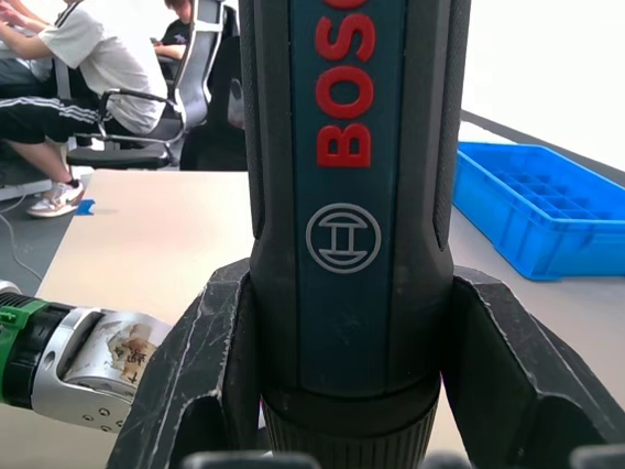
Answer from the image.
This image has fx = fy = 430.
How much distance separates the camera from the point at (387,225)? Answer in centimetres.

6.4

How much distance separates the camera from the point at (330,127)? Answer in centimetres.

6.2

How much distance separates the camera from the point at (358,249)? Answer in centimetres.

6.6

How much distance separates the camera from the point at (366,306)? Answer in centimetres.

6.9

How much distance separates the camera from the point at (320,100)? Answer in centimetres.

6.1

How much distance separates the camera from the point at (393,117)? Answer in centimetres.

6.0

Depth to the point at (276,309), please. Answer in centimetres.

7.3

